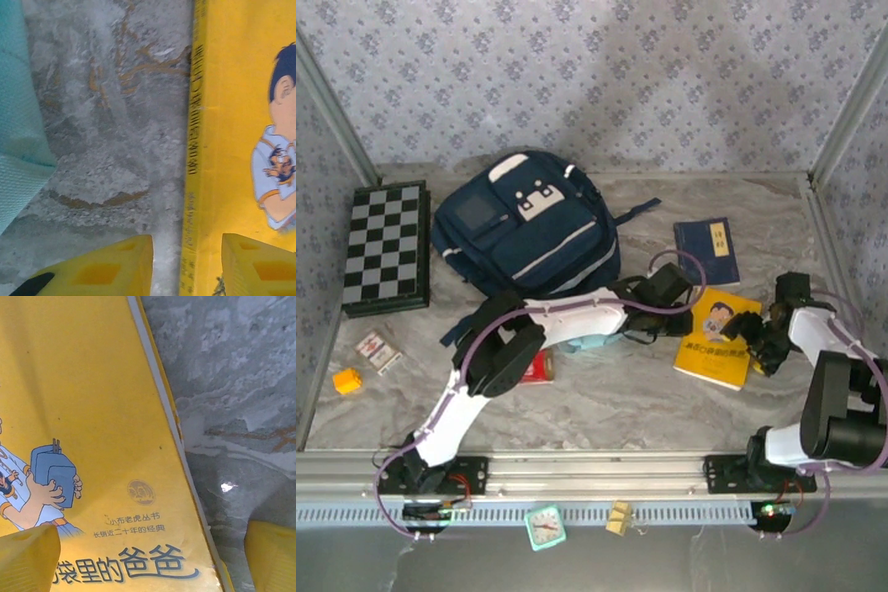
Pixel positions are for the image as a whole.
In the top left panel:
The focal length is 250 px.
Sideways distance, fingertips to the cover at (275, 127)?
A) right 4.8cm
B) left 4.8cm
A) right 4.8cm
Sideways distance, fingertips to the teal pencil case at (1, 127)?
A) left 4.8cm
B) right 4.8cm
A) left 4.8cm
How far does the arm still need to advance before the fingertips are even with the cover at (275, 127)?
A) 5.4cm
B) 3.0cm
A) 5.4cm
